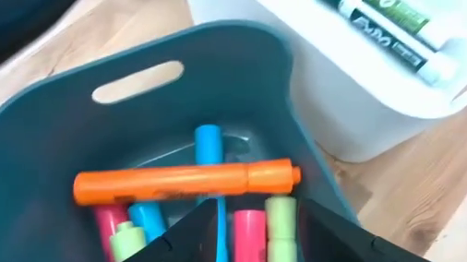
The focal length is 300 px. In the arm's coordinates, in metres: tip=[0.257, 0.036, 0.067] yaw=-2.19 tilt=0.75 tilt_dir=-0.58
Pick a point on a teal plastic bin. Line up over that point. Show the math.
Teal plastic bin: pixel (18, 159)
Spot straight below the gripper: (255, 238)
Gap right in the image: about -0.104 m
Gap up in the image: about 0.027 m
Image right, in the arm's axes = (cos(yaw), sin(yaw)) = (cos(-2.19), sin(-2.19)) = (-0.580, -0.814)
Image up, in the arm's axes = (-sin(yaw), cos(yaw)) = (0.814, -0.580)
Move = gap right * image right + gap up * image up = -0.104 * (-0.580, -0.814) + 0.027 * (0.814, -0.580) = (0.082, 0.069) m
Target = tip + move = (0.257, 0.036) + (0.082, 0.069) = (0.339, 0.105) m
Length of the move = sqrt(0.082^2 + 0.069^2) = 0.107 m
Lined up already (within 0.02 m)? 0.107 >= 0.02, so no
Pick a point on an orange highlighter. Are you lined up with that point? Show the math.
Orange highlighter: pixel (185, 180)
Spot straight below the gripper: (255, 238)
Gap right in the image: about -0.036 m
Gap up in the image: about 0.027 m
Image right, in the arm's axes = (cos(yaw), sin(yaw)) = (cos(-2.19), sin(-2.19)) = (-0.580, -0.814)
Image up, in the arm's axes = (-sin(yaw), cos(yaw)) = (0.814, -0.580)
Move = gap right * image right + gap up * image up = -0.036 * (-0.580, -0.814) + 0.027 * (0.814, -0.580) = (0.043, 0.014) m
Target = tip + move = (0.257, 0.036) + (0.043, 0.014) = (0.300, 0.050) m
Length of the move = sqrt(0.043^2 + 0.014^2) = 0.045 m
Lined up (within 0.02 m)? 0.045 >= 0.02, so no
